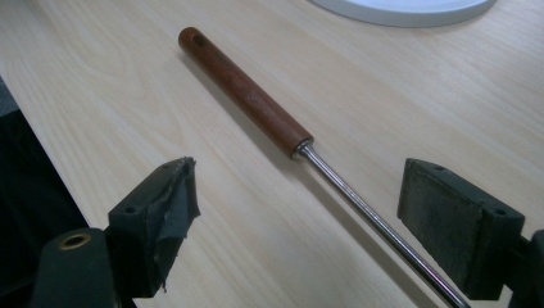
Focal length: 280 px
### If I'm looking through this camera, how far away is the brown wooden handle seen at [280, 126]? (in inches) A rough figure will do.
6 inches

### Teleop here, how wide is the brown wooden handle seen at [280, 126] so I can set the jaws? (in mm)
16 millimetres

